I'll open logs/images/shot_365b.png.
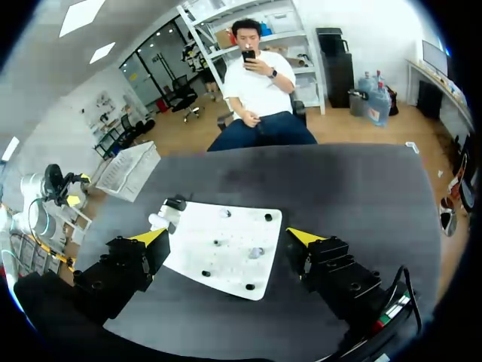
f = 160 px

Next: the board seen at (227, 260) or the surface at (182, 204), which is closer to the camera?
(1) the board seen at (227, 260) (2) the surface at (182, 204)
(1) the board seen at (227, 260)
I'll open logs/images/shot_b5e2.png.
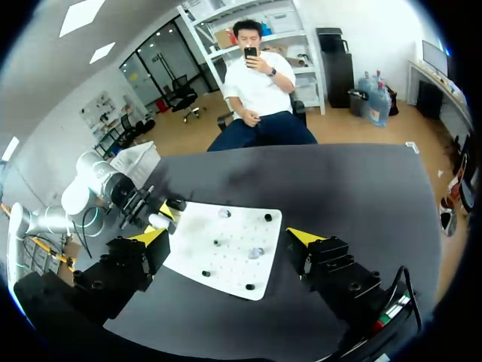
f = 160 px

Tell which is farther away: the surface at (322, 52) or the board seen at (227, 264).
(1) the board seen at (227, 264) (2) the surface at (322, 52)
(2) the surface at (322, 52)
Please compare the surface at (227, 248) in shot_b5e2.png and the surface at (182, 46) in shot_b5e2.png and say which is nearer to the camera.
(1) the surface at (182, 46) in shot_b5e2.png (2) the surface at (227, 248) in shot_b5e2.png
(2) the surface at (227, 248) in shot_b5e2.png
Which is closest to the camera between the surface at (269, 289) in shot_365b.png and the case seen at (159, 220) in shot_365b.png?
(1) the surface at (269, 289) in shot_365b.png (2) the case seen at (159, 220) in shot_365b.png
(1) the surface at (269, 289) in shot_365b.png
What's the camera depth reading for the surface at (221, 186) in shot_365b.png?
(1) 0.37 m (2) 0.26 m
(1) 0.37 m
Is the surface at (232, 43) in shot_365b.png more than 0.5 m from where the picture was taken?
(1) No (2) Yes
(2) Yes
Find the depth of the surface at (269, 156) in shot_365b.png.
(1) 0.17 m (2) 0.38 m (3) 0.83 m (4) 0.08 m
(2) 0.38 m
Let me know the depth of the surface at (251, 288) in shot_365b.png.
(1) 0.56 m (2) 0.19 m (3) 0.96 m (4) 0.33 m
(2) 0.19 m
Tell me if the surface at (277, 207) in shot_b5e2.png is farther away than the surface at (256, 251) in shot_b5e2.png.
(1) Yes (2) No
(1) Yes
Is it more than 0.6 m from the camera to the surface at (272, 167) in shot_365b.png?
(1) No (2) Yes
(1) No
